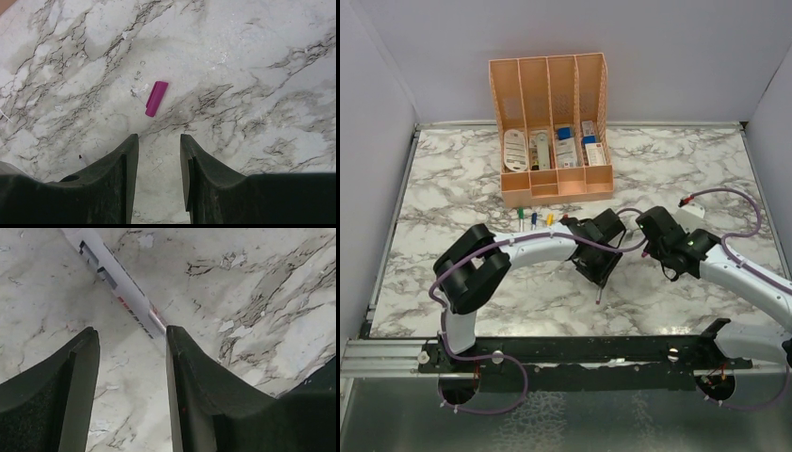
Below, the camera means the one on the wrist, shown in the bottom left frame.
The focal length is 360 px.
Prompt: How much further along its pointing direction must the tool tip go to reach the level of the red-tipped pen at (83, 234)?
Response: 2.1cm ahead.

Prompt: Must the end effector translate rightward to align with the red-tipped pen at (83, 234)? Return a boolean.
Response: false

